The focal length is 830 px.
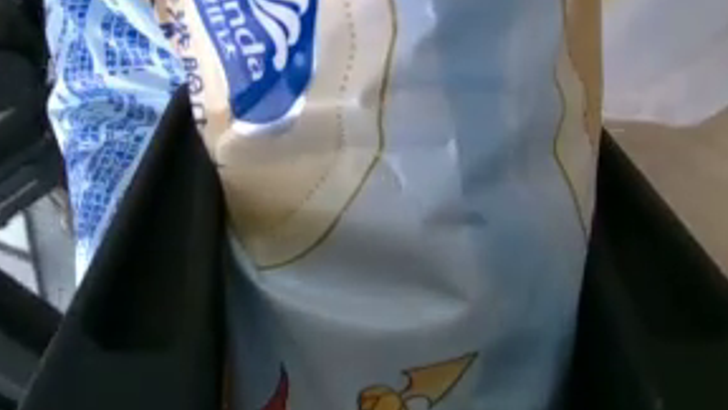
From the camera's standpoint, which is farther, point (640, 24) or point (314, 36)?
point (640, 24)

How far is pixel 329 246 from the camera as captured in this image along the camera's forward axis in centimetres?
8.5

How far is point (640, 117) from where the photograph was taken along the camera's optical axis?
23.12 inches

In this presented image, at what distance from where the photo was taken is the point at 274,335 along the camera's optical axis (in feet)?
0.294

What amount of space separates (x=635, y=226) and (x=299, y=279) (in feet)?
0.128

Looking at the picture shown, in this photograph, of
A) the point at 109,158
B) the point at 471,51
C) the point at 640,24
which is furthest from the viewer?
the point at 640,24

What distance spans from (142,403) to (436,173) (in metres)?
0.035

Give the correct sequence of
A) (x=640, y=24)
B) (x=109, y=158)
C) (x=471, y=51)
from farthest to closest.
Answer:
(x=640, y=24) → (x=109, y=158) → (x=471, y=51)

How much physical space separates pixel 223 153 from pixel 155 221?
1.2 cm

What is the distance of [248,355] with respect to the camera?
3.64 inches

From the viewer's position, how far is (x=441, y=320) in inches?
3.38

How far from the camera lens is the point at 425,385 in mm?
89

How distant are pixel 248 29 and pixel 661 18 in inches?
20.17

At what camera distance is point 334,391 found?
0.296 feet

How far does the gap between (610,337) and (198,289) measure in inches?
1.65

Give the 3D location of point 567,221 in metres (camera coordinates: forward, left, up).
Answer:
(0.087, -0.020, -0.001)

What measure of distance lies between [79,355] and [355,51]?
0.128ft

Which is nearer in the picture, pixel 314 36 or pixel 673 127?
pixel 314 36

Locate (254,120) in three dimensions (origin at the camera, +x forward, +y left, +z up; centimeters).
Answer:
(8.5, 1.2, 0.9)

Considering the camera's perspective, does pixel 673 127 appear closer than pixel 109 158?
No

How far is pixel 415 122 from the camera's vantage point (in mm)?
80

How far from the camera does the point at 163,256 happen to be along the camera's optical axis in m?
0.089

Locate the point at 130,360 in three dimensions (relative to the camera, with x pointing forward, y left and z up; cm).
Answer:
(7.9, 2.2, -1.5)
